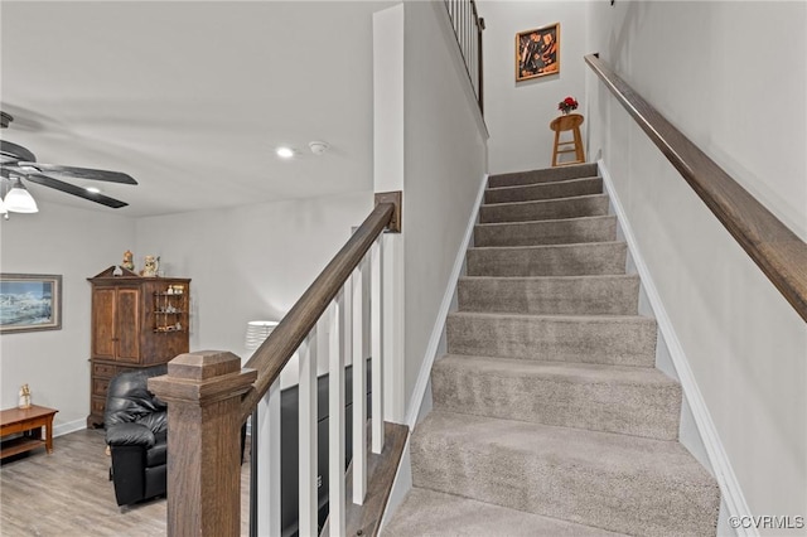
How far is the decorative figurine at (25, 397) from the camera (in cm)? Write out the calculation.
Edges: (24, 384), (24, 408)
Physical span ≈ 27.9 cm
Span in pixels = 408 − 384 = 24 px
Focal length ≈ 410 px
Depth = focal length × physical span / span in pixels = 410 × 27.9 / 24 = 476.6 cm
